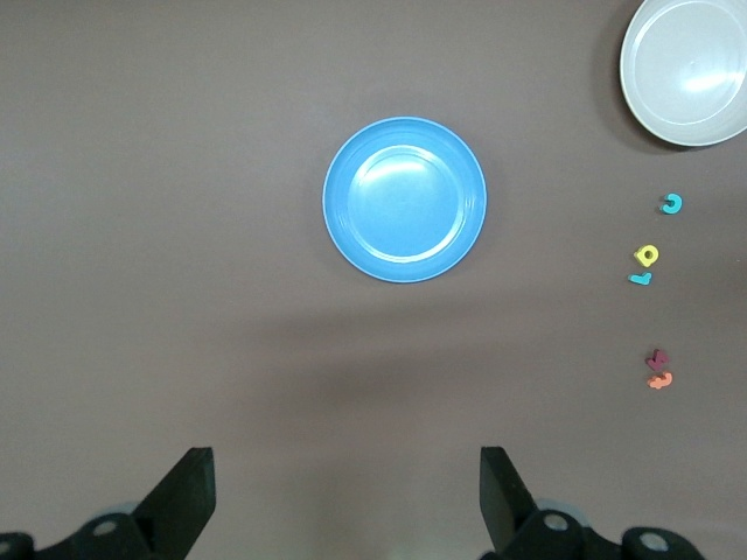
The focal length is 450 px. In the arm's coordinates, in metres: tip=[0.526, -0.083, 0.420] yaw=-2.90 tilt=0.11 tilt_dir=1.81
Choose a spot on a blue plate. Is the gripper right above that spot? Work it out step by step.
Blue plate: pixel (405, 198)
Going straight down, the gripper lands at: (368, 269)
Error right in the image ≈ 0.048 m
Error up in the image ≈ 0.086 m
Image right, in the arm's axes = (cos(yaw), sin(yaw)) = (cos(-2.90), sin(-2.90)) = (-0.971, -0.239)
Image up, in the arm's axes = (-sin(yaw), cos(yaw)) = (0.239, -0.971)
Move = error right × image right + error up × image up = 0.048 × (-0.971, -0.239) + 0.086 × (0.239, -0.971) = (-0.026, -0.095) m
New position = tip + move = (0.526, -0.083) + (-0.026, -0.095) = (0.500, -0.178) m
Length of the move = √((-0.026)² + (-0.095)²) = 0.098 m
Lined up (within 0.02 m)? 0.098 ≥ 0.02, so no
